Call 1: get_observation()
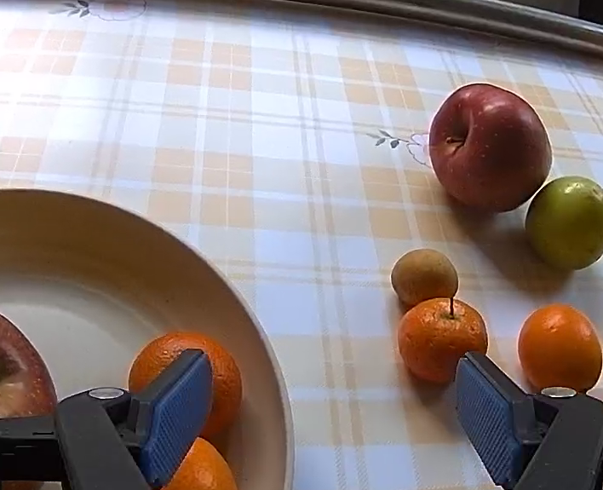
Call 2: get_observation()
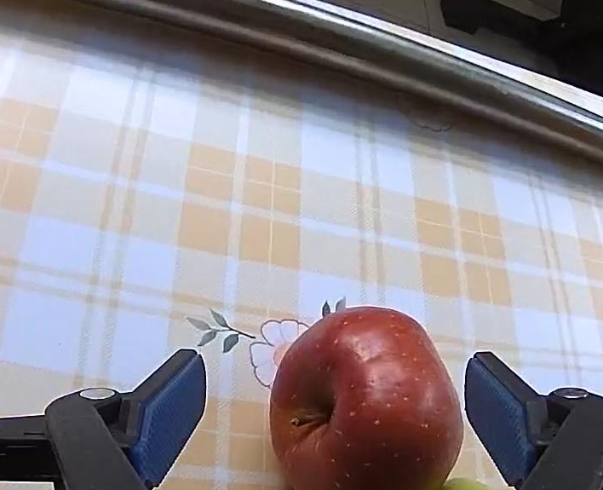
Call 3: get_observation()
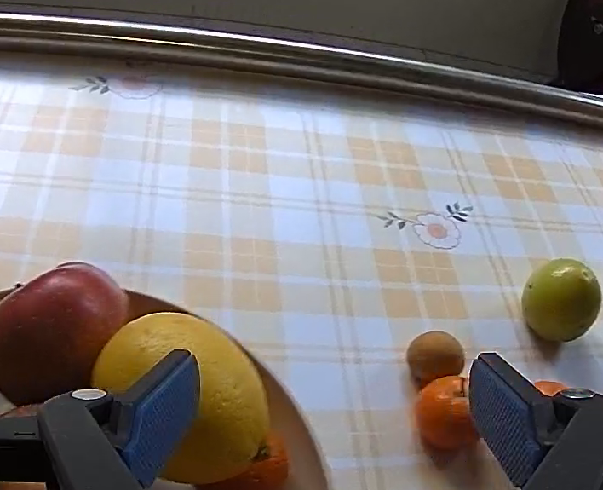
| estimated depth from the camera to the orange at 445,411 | 0.273 meters |
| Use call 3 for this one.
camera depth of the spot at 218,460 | 0.195 meters |
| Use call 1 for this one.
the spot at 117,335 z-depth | 0.239 meters |
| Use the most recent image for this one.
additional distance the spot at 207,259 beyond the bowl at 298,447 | 0.088 meters |
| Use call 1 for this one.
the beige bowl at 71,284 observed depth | 0.247 meters |
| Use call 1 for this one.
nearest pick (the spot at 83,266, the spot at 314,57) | The spot at 83,266 |
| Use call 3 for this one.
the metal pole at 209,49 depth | 0.449 meters |
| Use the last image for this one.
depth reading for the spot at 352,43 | 1.551 meters |
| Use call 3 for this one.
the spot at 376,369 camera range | 0.312 meters |
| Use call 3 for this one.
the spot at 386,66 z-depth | 0.476 meters |
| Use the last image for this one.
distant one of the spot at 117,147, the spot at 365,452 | The spot at 117,147 |
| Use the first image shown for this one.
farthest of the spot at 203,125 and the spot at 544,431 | The spot at 203,125 |
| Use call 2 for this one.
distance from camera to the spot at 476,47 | 1.210 meters |
